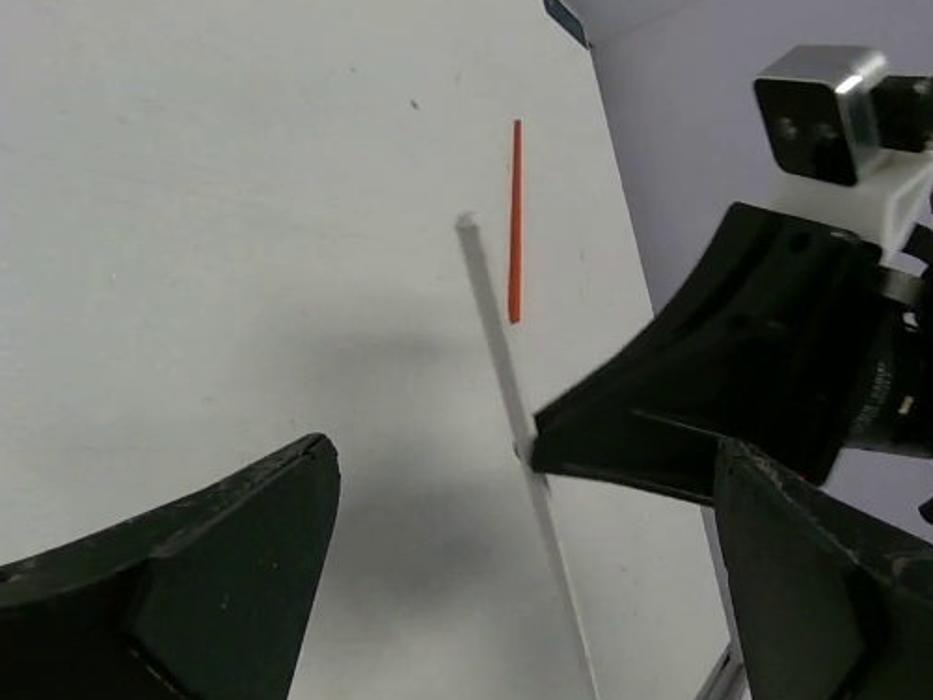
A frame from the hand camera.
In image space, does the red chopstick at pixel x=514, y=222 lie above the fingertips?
Yes
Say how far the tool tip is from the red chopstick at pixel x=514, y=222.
Around 41.3 centimeters
